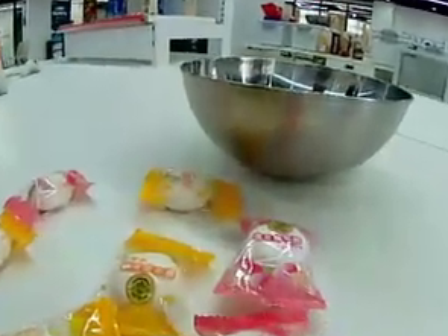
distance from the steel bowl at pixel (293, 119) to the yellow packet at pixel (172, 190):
3.6 inches.
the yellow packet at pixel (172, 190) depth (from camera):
8.3 inches.
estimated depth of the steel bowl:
7.4 inches.
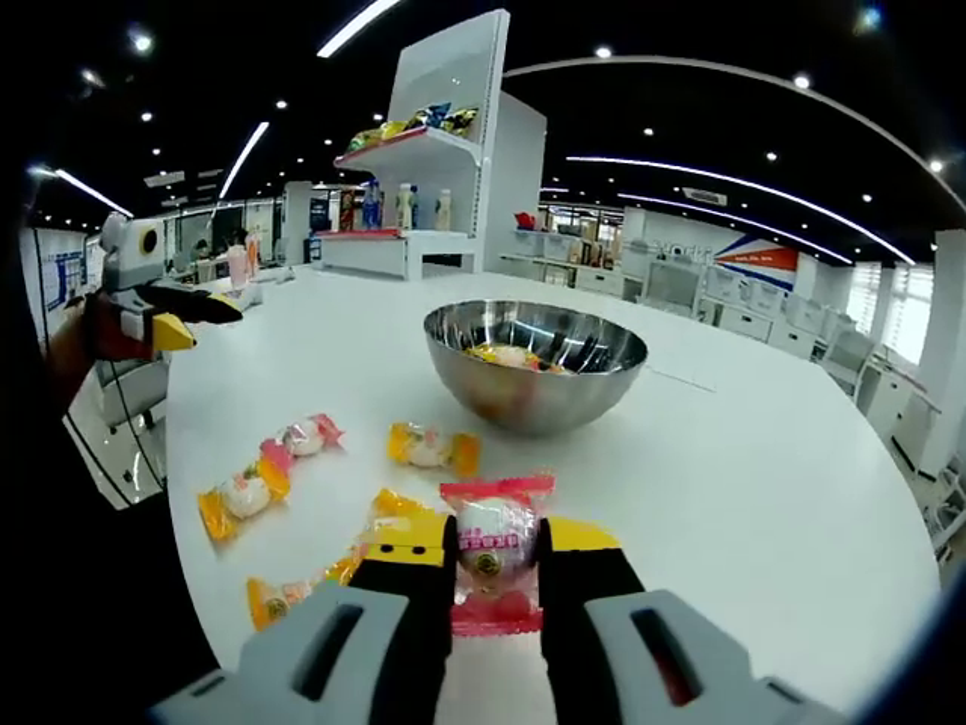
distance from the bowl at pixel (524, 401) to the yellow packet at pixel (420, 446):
3.3 inches.
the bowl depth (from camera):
8.2 inches.
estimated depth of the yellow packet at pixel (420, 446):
8.8 inches.
